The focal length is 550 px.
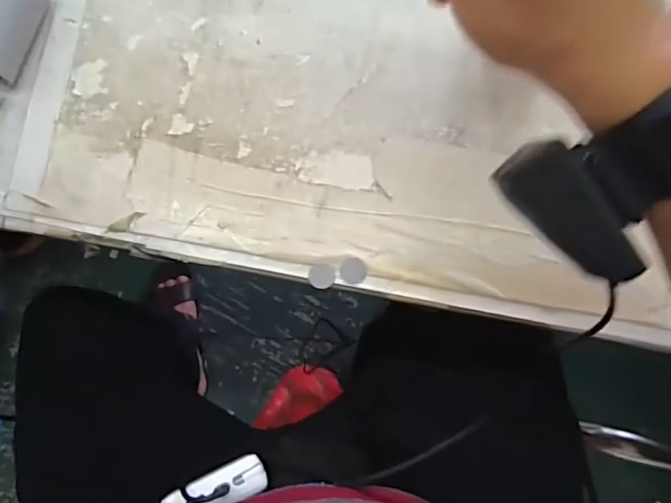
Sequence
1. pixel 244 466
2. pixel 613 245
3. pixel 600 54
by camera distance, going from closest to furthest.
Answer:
1. pixel 600 54
2. pixel 613 245
3. pixel 244 466

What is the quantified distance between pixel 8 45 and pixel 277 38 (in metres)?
0.189

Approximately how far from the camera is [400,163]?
1.236ft

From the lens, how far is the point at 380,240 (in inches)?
14.47

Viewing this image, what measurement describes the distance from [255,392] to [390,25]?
2.753ft

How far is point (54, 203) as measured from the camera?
37.5 cm

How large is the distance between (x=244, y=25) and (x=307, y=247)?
0.170 meters

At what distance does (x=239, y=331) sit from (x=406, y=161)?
0.790 m

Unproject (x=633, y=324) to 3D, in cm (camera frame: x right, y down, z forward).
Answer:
(18.4, 4.6, 35.2)

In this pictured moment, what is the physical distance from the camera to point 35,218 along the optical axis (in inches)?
14.78

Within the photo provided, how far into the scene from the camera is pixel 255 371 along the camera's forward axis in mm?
1081

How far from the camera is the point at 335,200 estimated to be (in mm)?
372

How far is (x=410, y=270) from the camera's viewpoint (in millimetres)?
363

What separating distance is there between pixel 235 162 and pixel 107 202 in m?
0.093

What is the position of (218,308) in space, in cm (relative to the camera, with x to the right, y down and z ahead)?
(-24.1, 11.6, 109.6)

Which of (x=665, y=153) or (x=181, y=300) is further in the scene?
(x=181, y=300)

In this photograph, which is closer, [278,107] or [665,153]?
[665,153]

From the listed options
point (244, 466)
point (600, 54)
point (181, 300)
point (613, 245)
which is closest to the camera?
point (600, 54)

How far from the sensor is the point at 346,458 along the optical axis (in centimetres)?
42.0

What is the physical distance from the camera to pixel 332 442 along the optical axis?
444 mm

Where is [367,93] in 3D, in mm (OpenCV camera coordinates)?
(20, -109, 383)

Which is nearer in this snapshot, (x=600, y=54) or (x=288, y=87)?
(x=600, y=54)

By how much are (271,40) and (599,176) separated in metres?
0.252
